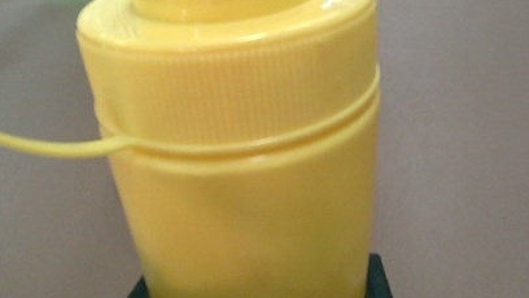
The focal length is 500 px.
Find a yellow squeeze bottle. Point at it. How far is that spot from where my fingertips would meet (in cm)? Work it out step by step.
Where the fingertips would meet: at (272, 279), depth ≈ 16.4 cm
Yellow squeeze bottle: at (231, 58), depth ≈ 7.7 cm
Forward = object depth - fingertip depth = 7.7 - 16.4 = -8.7 cm
Right of the fingertips ≈ -0.1 cm
Down from the fingertips ≈ -6.6 cm
Straight-line distance = √(forward² + right² + down²) = √((-8.7)² + (-0.1)² + (-6.6)²) = 10.9 cm
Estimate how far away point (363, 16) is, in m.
0.088
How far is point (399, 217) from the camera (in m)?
0.308
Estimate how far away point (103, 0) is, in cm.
9.5
